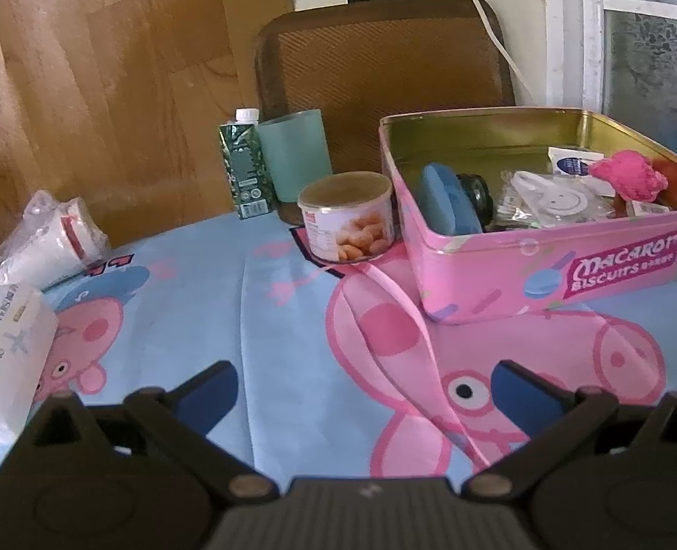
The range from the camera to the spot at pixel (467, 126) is 49.5 cm.
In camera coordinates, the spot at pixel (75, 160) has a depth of 47.5 cm.
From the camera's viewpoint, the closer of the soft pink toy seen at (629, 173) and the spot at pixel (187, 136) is the soft pink toy seen at (629, 173).
